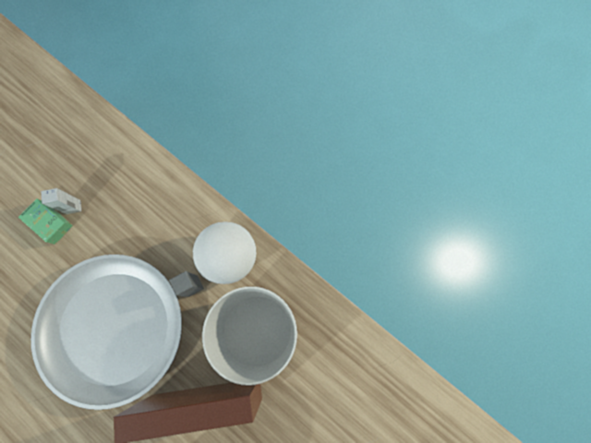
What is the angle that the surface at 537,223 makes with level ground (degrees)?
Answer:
0
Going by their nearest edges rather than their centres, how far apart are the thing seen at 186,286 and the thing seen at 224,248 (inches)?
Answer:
0.4
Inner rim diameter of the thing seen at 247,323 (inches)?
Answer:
3.6
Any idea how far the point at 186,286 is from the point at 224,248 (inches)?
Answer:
2.4
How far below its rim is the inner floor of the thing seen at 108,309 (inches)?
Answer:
0.7
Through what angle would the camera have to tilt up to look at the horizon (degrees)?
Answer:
77
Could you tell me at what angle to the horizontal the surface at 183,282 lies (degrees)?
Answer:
0
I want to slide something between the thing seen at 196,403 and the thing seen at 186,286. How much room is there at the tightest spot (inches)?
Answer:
4.2
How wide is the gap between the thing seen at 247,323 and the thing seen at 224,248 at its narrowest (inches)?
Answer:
0.6
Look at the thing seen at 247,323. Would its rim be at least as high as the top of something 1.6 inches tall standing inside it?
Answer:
Yes.
